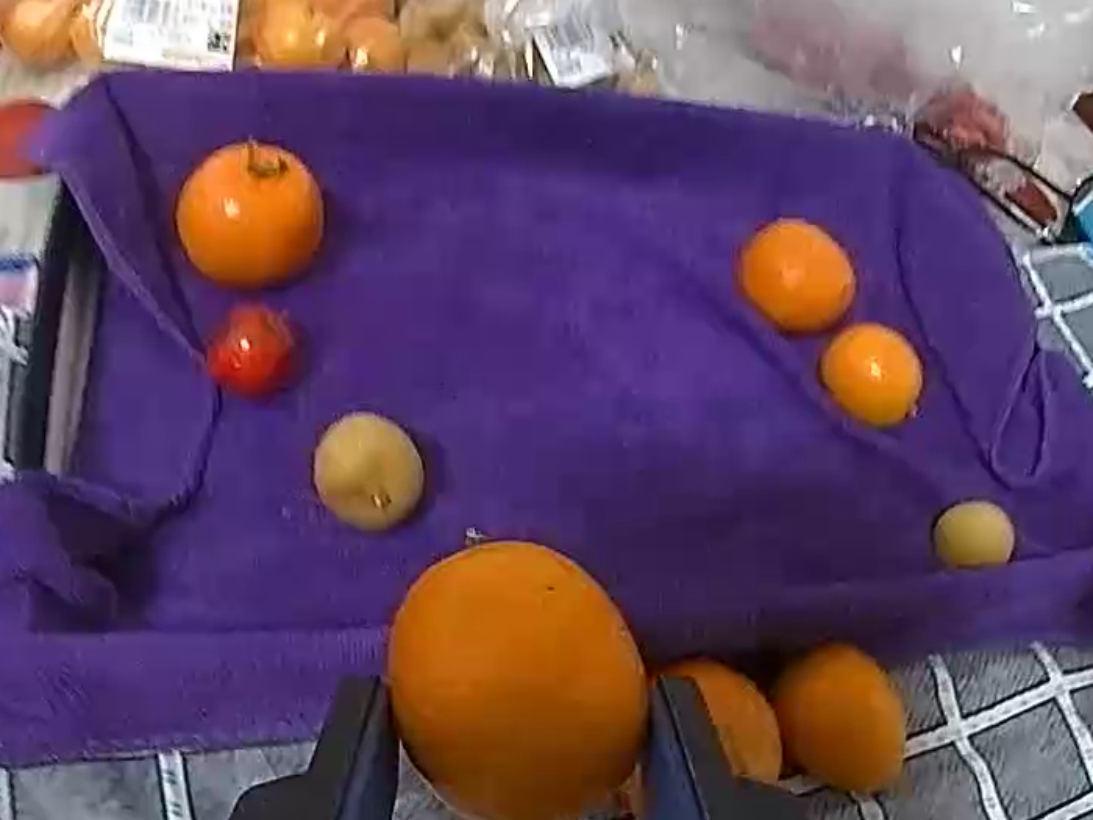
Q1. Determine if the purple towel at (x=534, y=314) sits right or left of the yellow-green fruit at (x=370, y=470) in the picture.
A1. right

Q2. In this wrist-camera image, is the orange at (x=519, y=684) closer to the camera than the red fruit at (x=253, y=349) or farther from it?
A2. closer

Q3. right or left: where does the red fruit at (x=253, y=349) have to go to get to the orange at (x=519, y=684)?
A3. right

